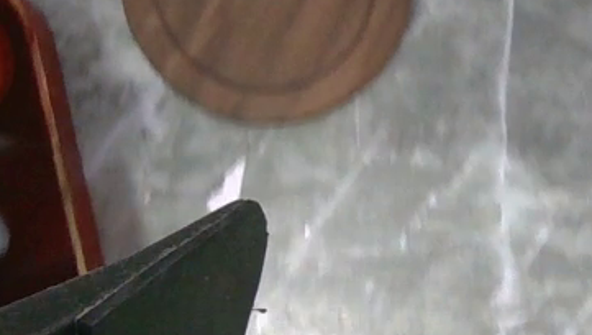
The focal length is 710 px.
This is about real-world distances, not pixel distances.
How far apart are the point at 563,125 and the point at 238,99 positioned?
100 millimetres

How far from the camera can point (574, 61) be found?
20.1 cm

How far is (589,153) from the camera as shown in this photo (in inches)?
8.01

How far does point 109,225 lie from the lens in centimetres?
25.4

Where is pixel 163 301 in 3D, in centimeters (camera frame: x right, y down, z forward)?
(-1.8, 1.9, 11.1)

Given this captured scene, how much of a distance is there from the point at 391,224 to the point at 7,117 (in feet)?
0.41

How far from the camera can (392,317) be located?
0.23m

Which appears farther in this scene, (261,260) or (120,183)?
(120,183)

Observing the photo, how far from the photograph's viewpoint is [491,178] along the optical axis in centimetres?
21.4

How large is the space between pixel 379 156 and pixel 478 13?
2.11 inches

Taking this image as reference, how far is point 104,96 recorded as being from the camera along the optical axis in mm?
247

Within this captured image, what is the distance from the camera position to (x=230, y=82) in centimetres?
22.8

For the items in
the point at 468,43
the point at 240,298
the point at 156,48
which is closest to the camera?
the point at 240,298

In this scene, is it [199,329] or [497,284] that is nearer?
[199,329]

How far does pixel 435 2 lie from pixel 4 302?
0.559ft

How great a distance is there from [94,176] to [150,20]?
55 millimetres

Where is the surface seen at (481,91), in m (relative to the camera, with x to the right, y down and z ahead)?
(0.056, -0.023, 0.211)

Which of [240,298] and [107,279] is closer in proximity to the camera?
[107,279]

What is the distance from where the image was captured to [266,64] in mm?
224

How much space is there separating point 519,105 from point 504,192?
2.7cm

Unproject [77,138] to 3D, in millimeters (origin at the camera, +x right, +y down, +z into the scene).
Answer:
(-68, -10, 252)

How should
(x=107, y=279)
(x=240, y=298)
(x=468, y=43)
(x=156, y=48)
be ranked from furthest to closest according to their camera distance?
(x=156, y=48)
(x=468, y=43)
(x=240, y=298)
(x=107, y=279)

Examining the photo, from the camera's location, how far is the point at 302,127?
0.752ft
